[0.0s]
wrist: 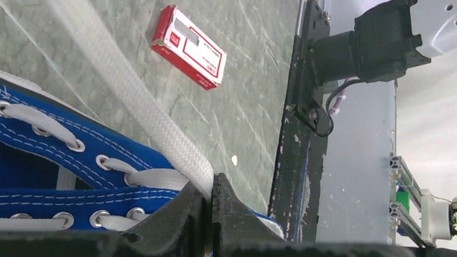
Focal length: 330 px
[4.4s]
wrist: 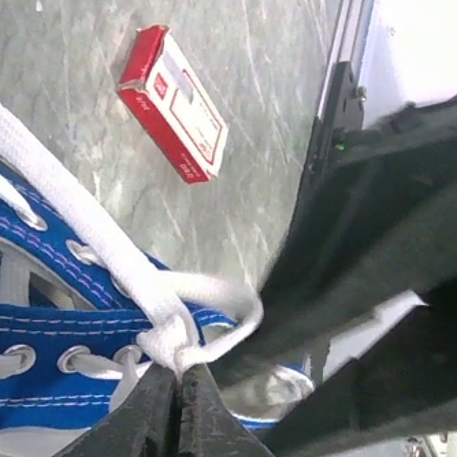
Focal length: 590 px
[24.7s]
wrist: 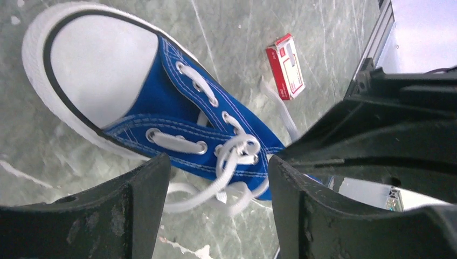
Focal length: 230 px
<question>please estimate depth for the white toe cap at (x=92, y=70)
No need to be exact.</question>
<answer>around 120 millimeters</answer>
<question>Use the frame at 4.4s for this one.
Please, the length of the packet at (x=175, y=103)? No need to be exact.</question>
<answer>around 74 millimeters</answer>
